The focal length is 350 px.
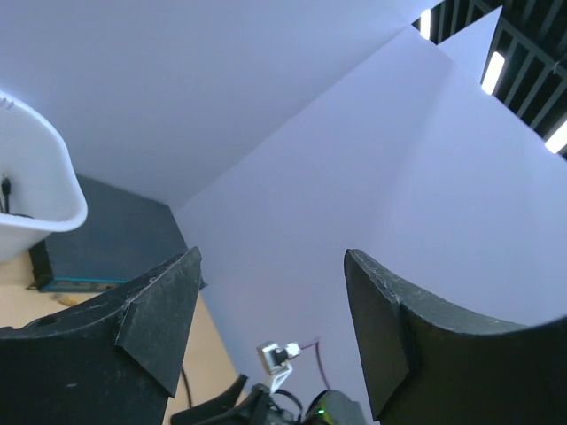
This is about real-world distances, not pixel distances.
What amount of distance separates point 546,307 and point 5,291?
1009 mm

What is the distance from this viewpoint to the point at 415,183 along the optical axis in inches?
34.25

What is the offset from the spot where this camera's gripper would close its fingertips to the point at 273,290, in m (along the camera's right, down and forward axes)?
(-0.030, 0.186, 0.809)

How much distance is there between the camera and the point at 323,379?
0.869m

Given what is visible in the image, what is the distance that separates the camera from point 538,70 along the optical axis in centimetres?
232.7

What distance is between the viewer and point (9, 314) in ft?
1.700

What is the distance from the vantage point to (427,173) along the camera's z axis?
0.864 meters

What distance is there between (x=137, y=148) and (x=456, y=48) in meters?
0.876

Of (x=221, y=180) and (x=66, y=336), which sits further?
(x=221, y=180)

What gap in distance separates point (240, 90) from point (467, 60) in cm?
61.5

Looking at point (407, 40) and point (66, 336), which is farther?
point (407, 40)

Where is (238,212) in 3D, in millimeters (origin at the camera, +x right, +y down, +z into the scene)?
(-142, -14, 1042)

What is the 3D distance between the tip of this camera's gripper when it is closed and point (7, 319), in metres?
0.566

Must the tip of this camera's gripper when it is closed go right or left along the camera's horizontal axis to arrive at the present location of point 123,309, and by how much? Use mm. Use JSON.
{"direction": "left", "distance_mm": 34}

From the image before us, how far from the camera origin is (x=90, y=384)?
67 millimetres

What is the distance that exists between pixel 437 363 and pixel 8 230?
22.81 inches

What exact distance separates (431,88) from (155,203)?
32.35 inches

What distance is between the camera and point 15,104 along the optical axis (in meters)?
0.592

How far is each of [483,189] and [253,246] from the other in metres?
0.609

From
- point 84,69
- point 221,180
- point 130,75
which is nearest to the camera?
point 84,69

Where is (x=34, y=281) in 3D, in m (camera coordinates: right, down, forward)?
(-0.429, 0.108, 0.584)

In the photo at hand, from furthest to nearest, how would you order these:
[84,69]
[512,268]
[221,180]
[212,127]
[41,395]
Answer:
1. [221,180]
2. [212,127]
3. [512,268]
4. [84,69]
5. [41,395]

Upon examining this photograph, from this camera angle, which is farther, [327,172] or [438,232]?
[327,172]

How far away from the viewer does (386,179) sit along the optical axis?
901mm

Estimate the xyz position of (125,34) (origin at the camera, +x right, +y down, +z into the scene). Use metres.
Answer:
(-0.280, -0.318, 0.598)

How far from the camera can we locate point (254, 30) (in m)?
0.714

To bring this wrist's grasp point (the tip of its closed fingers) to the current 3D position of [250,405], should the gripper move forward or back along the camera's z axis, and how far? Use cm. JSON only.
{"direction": "forward", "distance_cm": 26.0}
